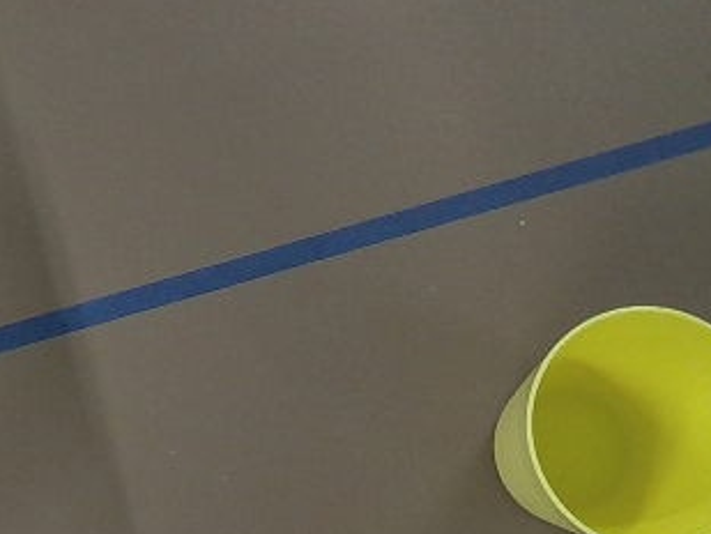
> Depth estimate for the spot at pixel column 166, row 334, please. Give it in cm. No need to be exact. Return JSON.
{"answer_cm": 41}
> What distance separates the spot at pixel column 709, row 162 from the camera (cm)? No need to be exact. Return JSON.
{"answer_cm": 45}
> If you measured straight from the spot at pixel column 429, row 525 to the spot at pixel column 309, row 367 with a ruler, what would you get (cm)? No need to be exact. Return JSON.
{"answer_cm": 8}
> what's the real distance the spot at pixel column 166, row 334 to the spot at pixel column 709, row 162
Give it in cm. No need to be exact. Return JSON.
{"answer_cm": 23}
